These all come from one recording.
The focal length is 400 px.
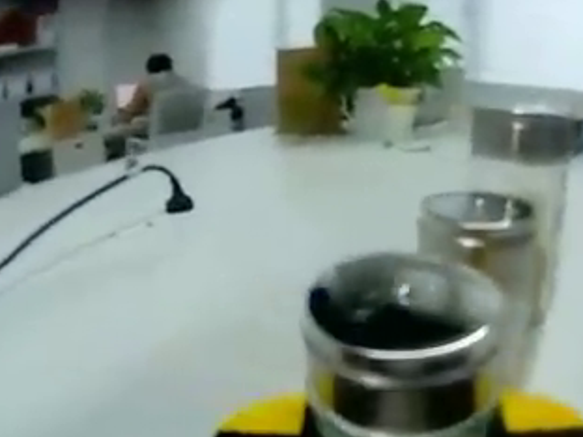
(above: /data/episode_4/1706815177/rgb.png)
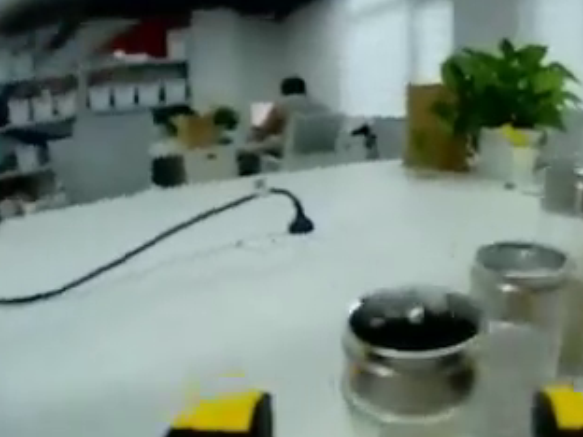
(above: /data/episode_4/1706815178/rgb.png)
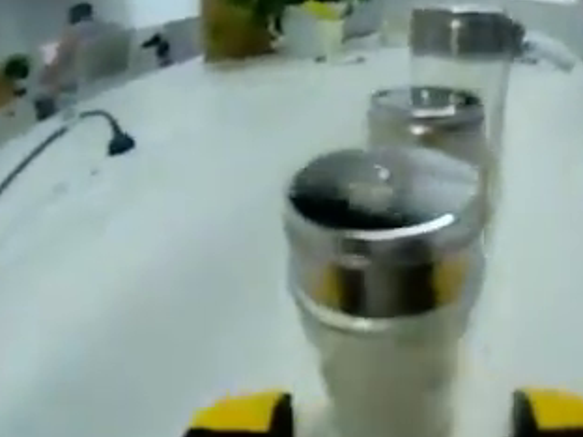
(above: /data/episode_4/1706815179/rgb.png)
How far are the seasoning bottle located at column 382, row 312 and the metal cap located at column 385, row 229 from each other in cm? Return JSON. {"estimate_cm": 1.9}
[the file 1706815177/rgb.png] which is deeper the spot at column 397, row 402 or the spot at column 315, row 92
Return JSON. {"estimate": "spot at column 315, row 92"}
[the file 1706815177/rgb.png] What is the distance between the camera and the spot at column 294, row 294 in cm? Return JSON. {"estimate_cm": 26.1}
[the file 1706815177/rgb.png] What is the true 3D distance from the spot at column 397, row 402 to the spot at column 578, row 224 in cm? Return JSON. {"estimate_cm": 36.6}
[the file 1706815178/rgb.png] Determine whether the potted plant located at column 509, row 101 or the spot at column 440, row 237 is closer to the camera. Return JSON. {"estimate": "spot at column 440, row 237"}
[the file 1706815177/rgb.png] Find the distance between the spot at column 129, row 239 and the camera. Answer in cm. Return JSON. {"estimate_cm": 39.9}
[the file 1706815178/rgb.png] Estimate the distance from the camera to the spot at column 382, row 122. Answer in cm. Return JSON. {"estimate_cm": 369.8}
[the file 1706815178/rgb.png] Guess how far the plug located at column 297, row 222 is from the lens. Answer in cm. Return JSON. {"estimate_cm": 53.3}
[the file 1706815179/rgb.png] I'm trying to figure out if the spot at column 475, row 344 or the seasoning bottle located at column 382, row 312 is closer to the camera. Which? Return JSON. {"estimate": "seasoning bottle located at column 382, row 312"}
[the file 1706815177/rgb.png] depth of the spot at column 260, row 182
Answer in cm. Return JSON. {"estimate_cm": 59.1}
